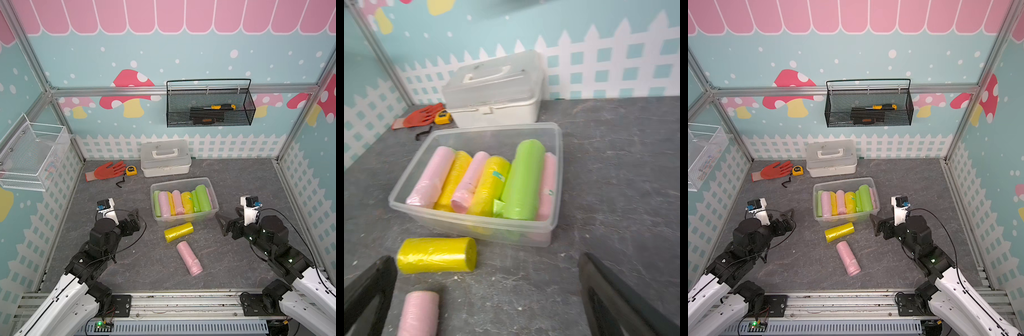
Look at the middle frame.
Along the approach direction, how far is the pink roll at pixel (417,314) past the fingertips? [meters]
0.084 meters
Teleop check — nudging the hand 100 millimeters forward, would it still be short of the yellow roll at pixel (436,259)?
yes
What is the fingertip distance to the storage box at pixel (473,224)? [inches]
7.1 inches
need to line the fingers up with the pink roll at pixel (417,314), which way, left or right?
left
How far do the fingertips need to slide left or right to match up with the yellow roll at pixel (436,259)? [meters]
0.079 meters left
